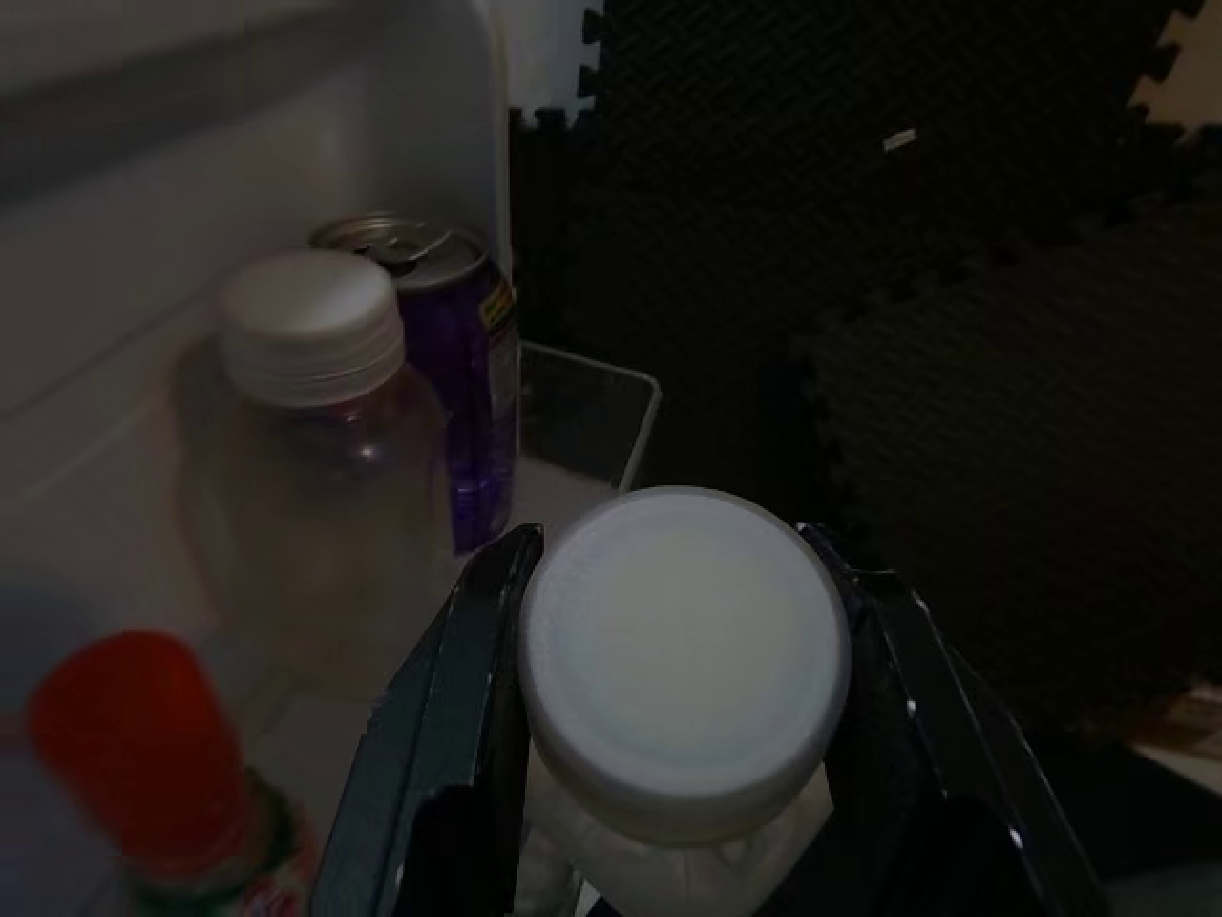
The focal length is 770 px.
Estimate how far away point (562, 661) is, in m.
0.079
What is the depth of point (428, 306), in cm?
25.2
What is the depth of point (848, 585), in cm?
8.6
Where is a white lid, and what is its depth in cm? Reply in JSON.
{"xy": [684, 635], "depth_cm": 8.1}
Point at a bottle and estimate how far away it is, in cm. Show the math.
Location: (325, 428)
Edge pixels: (194, 484), (442, 468)
Apparent span = √((442 - 194)² + (484 - 468)²) = 249 px
Real span ≈ 7.4 cm
Depth = focal length · real span / apparent span = 770 · 7.4 / 249 = 22.9 cm
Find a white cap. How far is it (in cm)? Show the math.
Location: (312, 329)
Edge pixels: (223, 344), (396, 312)
Apparent span = √((396 - 223)² + (344 - 312)²) = 176 px
Real span ≈ 4.5 cm
Depth = focal length · real span / apparent span = 770 · 4.5 / 176 = 19.7 cm
